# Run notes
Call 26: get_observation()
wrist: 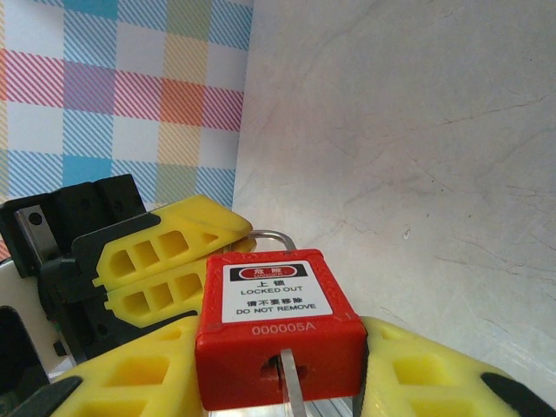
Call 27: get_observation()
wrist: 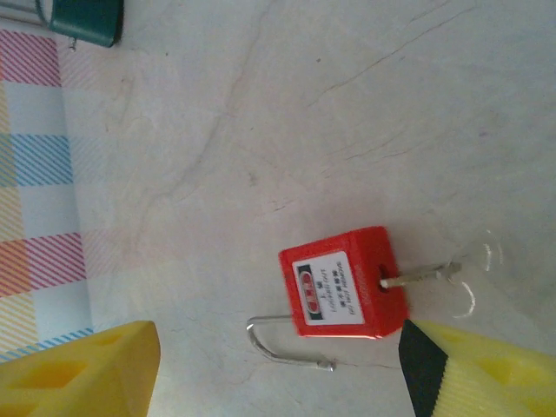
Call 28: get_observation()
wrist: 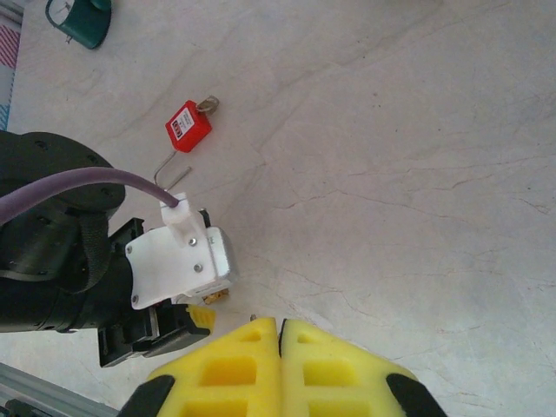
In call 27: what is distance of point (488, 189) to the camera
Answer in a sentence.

It's roughly 10.6 centimetres from the lens.

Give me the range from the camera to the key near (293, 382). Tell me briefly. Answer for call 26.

Roughly 7.0 centimetres from the viewpoint.

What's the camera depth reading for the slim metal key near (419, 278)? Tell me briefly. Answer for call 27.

Approximately 12.6 centimetres.

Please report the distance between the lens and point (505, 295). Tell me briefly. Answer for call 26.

Around 20.4 centimetres.

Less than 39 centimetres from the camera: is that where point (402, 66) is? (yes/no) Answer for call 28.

Yes

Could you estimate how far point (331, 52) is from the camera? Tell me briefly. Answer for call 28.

Looks like 32.0 centimetres.

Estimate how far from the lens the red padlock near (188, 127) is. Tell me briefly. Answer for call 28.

Maybe 37.7 centimetres.

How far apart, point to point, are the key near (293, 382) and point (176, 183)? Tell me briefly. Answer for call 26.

Roughly 71.8 centimetres.

